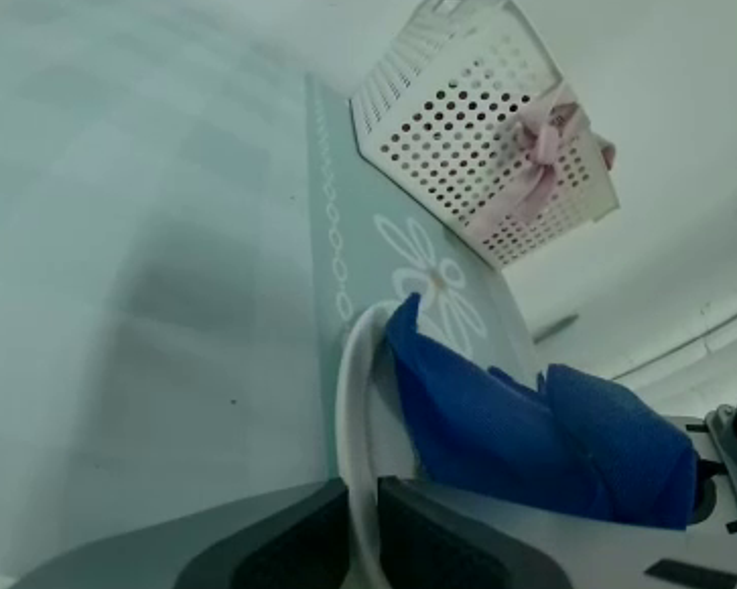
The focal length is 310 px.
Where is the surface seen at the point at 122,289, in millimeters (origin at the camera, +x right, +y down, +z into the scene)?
(-85, -4, 89)

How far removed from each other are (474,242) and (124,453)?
44.9cm

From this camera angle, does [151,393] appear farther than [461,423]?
No

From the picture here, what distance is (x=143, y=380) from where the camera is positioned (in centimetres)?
7.9

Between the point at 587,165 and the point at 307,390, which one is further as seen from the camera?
the point at 587,165

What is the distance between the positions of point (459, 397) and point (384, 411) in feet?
0.12

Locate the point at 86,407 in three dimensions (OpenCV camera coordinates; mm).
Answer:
(-78, 29, 63)

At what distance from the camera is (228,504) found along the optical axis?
0.07 meters

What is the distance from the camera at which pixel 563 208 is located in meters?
0.39

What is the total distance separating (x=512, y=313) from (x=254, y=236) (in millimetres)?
411

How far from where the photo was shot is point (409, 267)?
0.26 m

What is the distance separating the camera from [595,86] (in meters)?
0.44

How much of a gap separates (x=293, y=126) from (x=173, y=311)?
227 mm

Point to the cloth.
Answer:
(522, 427)

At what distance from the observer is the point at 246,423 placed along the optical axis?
0.09m

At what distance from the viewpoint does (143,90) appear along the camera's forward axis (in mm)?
154

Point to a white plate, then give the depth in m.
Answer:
(362, 395), 0.135 m

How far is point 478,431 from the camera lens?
0.420 ft
